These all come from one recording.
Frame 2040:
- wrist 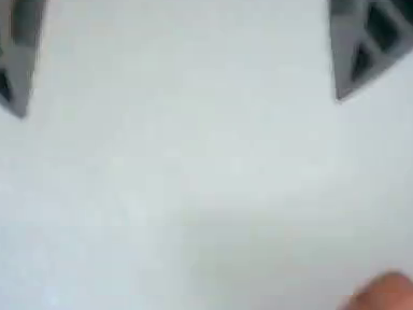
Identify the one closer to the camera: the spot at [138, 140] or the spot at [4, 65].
The spot at [4, 65]

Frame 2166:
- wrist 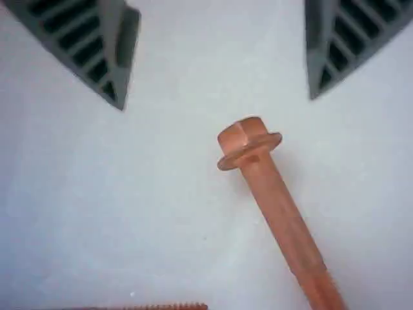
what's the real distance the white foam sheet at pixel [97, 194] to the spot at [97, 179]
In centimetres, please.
About 1.2 centimetres

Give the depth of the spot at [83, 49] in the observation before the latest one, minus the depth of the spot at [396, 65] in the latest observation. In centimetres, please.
-4.3 centimetres

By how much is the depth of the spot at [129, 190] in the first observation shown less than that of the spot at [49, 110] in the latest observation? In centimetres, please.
3.1 centimetres

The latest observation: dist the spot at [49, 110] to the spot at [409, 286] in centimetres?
About 29.5 centimetres

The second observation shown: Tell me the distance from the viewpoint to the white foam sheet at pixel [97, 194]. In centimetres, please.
About 20.6 centimetres

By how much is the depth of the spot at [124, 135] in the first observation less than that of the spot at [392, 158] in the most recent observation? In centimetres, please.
4.8 centimetres

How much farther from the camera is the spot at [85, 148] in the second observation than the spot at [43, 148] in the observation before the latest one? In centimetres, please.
5.1 centimetres

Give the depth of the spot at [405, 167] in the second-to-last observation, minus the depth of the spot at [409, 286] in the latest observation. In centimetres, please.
-6.3 centimetres

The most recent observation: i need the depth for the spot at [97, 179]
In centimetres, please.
About 20.2 centimetres

